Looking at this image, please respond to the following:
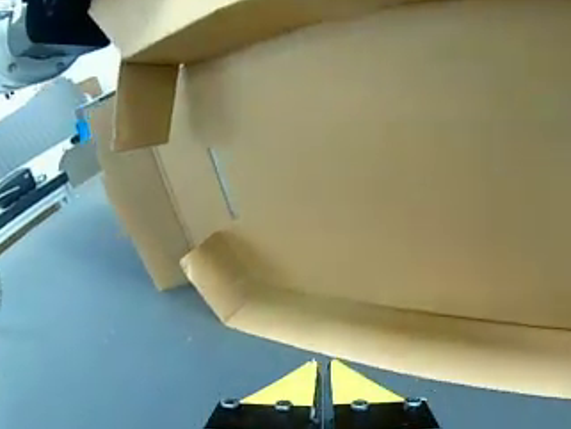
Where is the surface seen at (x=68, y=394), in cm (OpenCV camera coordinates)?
(-13.4, 10.4, 18.0)

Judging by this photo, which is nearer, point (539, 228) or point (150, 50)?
point (539, 228)

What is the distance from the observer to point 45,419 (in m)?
0.164

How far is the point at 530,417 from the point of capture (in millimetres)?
101

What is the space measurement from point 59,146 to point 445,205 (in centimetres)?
269.5

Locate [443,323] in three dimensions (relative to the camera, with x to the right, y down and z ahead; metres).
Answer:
(0.073, 0.051, 0.159)

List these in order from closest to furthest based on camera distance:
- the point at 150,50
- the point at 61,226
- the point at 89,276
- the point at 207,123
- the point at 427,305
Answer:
the point at 150,50
the point at 427,305
the point at 207,123
the point at 89,276
the point at 61,226

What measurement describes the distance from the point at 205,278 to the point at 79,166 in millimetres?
1645

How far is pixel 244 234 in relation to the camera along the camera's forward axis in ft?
0.696

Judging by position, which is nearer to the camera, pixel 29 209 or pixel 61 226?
pixel 61 226

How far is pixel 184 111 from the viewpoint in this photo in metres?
0.191

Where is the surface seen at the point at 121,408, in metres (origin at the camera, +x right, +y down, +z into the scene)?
(-0.088, 0.098, 0.163)

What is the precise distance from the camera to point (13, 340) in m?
0.248

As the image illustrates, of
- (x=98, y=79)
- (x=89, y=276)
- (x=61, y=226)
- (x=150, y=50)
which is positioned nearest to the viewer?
(x=150, y=50)

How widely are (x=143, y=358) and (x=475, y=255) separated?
0.183 meters

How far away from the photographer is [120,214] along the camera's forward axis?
0.757ft

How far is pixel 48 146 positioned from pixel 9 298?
2.687m

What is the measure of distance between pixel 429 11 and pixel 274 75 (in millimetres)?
70

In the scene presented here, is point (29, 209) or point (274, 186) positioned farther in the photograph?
point (29, 209)

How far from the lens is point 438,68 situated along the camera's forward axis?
11.3cm

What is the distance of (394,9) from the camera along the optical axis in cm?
11.1

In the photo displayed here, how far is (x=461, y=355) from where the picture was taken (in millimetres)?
139

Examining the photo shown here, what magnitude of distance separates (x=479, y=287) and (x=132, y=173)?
7.94 inches
